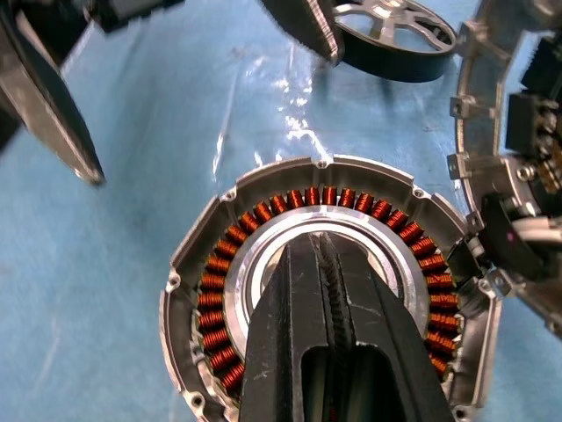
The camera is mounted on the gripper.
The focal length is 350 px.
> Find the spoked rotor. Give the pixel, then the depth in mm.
<390, 40>, 179 millimeters
